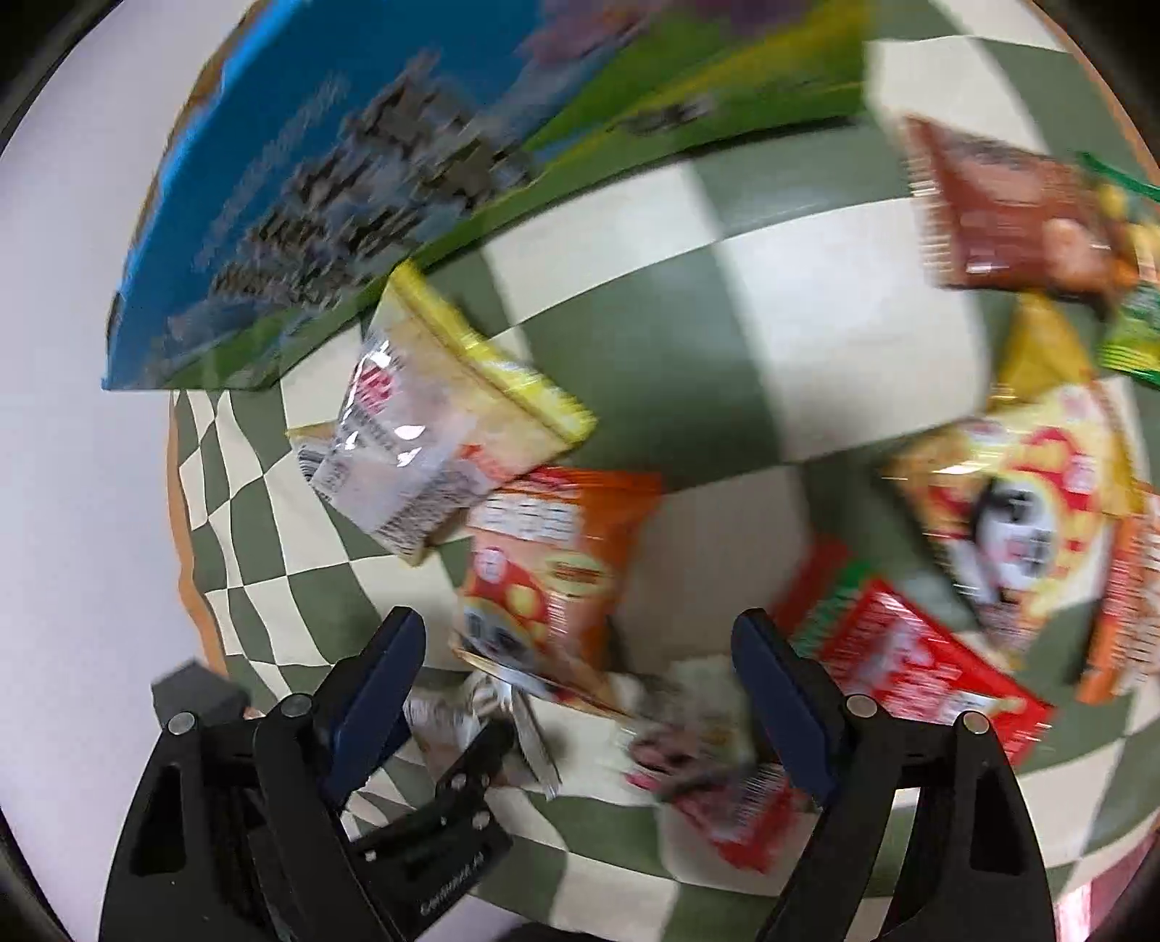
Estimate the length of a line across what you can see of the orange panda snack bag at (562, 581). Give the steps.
Physical span: about 5.5 cm
Edges: (468, 565), (620, 592)
Apparent span = sqrt((620 - 468)^2 + (592 - 565)^2) = 154 px
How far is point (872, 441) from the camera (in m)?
0.108
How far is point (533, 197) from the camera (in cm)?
11.9
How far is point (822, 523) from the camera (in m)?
0.120
